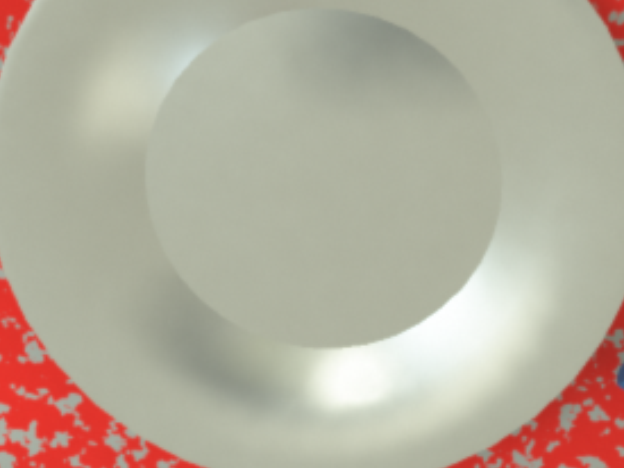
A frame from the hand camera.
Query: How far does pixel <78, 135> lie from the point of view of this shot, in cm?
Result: 29
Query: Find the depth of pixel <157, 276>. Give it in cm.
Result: 31
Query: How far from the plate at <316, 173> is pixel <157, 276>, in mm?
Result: 55
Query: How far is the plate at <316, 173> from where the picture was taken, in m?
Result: 0.30
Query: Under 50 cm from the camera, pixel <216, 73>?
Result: yes
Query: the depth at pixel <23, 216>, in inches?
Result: 12
